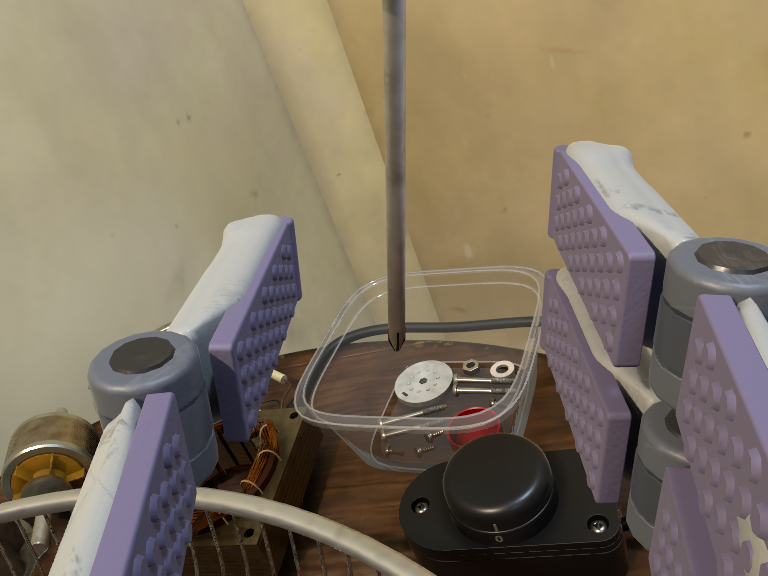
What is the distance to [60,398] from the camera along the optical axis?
26.84 inches

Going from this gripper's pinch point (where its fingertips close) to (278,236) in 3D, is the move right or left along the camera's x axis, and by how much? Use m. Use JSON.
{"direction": "left", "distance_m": 0.027}

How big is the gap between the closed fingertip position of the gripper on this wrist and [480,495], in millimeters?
202

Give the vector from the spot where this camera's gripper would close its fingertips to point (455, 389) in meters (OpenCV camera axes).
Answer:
(0.036, 0.060, 0.298)

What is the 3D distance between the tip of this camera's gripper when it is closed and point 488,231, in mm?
1030

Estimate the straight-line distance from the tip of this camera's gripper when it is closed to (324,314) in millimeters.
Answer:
982

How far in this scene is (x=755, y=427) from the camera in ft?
0.203

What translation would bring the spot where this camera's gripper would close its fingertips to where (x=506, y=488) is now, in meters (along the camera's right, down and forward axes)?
(0.046, 0.085, 0.177)

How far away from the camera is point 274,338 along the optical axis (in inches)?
4.88

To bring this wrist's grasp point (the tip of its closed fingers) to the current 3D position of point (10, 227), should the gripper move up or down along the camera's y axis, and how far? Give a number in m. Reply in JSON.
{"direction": "up", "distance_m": 0.056}

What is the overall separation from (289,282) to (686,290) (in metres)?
0.077

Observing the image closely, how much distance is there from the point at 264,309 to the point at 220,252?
0.057 feet

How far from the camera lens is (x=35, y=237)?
665mm

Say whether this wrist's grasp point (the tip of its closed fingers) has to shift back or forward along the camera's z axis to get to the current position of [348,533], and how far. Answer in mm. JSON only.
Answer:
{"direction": "forward", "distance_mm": 80}

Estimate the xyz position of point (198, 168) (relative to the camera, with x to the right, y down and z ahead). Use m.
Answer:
(-0.225, -0.145, 0.866)

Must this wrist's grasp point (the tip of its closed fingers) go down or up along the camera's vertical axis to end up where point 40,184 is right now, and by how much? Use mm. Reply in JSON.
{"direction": "up", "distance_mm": 99}

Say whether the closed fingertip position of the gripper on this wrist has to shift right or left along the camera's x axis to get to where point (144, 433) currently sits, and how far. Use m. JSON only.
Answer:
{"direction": "left", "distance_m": 0.035}

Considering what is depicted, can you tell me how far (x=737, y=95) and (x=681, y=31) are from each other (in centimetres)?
10.9

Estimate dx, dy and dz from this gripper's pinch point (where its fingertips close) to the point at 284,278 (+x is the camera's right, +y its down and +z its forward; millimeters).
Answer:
(-26, -3, 5)

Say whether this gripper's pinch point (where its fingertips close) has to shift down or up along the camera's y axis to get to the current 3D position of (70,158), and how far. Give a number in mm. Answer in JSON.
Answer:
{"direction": "up", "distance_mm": 129}
